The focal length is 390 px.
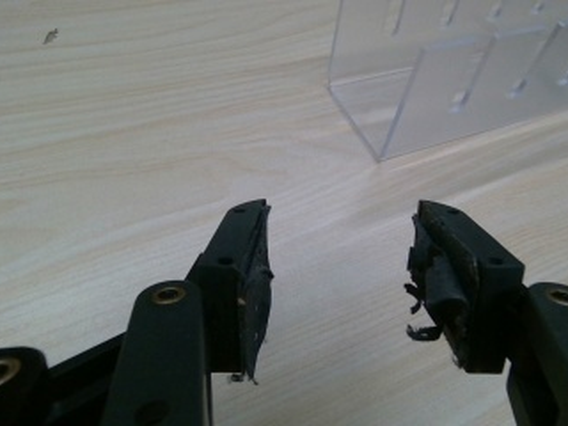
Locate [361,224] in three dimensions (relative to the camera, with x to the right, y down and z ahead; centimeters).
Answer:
(3.7, 0.5, 18.0)

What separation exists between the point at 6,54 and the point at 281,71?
15.9cm

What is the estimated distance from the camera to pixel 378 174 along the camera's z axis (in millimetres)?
198

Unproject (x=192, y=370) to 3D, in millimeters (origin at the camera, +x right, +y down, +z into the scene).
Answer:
(-13, 22, 55)

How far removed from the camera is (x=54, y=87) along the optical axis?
0.220 metres

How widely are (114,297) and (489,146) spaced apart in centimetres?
20.7

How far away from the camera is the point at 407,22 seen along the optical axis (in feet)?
0.691

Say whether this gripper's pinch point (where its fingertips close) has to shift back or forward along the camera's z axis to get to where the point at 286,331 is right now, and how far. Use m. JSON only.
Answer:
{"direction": "forward", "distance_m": 0.038}

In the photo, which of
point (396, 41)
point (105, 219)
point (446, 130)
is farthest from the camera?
point (396, 41)

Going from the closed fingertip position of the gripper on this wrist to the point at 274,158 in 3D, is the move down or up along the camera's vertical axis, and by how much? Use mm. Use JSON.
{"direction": "up", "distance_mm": 35}

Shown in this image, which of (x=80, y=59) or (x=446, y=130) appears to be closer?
(x=446, y=130)

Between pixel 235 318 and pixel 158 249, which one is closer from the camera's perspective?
pixel 235 318

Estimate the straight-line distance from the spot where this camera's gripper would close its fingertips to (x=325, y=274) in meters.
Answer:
0.056

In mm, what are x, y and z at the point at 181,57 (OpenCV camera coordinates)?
(-62, -96, 242)

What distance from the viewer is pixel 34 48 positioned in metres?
0.239

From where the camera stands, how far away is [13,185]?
18.3 centimetres

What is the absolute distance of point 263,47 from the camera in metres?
0.253

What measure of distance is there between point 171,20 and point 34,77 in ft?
0.301

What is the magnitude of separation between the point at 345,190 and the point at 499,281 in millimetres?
123

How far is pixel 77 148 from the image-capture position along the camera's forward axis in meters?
0.197

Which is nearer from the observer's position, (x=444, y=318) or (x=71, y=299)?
(x=444, y=318)

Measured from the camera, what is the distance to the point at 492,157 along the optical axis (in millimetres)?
209

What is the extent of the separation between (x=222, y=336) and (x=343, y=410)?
0.081 m

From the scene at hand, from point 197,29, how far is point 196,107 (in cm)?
7.7

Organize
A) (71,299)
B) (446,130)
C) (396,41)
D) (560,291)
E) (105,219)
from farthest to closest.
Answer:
1. (396,41)
2. (446,130)
3. (105,219)
4. (71,299)
5. (560,291)

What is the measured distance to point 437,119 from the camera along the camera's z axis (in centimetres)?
18.6

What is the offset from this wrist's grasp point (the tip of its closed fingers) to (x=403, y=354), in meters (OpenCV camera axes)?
(0.029, 0.048, 0.035)
